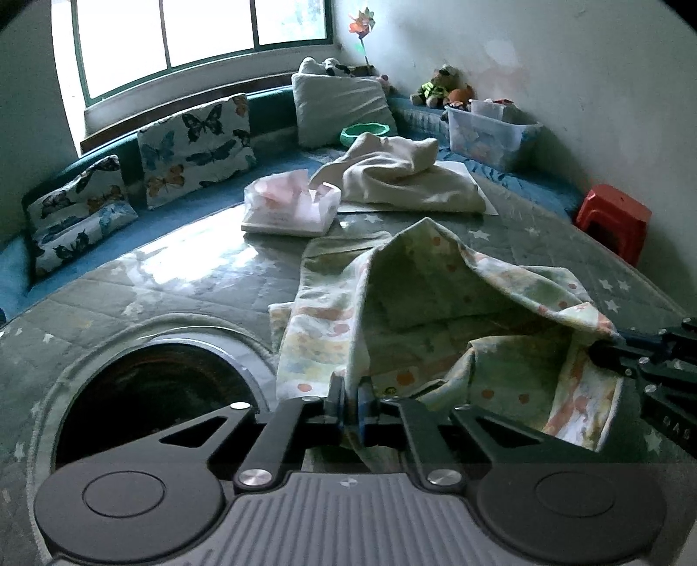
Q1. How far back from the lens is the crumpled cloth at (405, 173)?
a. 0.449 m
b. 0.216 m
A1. a.

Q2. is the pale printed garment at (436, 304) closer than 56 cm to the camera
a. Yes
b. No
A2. a.

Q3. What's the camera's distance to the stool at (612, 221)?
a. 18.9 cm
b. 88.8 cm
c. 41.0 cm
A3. b.

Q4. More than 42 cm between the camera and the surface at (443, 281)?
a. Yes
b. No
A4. b.

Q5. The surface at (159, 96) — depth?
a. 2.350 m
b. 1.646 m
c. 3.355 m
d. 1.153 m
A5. b.

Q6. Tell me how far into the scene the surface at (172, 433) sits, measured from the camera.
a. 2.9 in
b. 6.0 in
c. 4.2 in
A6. a.

